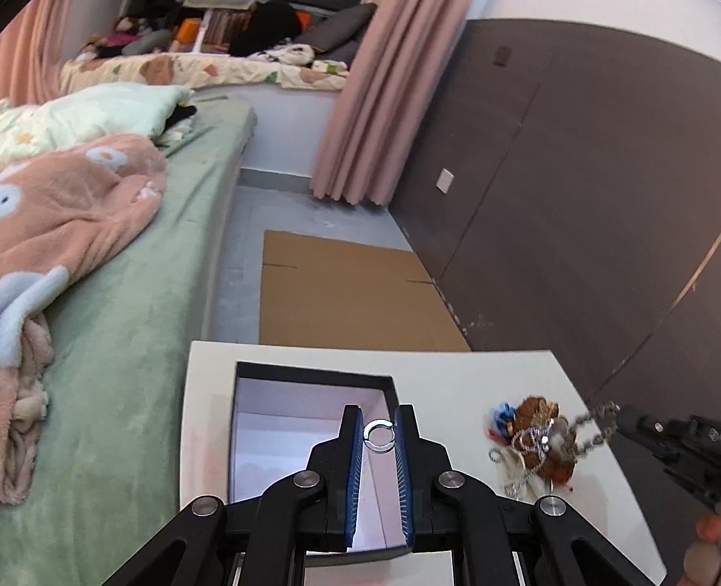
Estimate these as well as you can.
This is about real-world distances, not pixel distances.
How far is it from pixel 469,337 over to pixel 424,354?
around 82cm

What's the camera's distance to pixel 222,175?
around 59cm

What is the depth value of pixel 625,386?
around 54cm

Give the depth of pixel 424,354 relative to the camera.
around 33cm

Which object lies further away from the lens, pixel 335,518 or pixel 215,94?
pixel 215,94

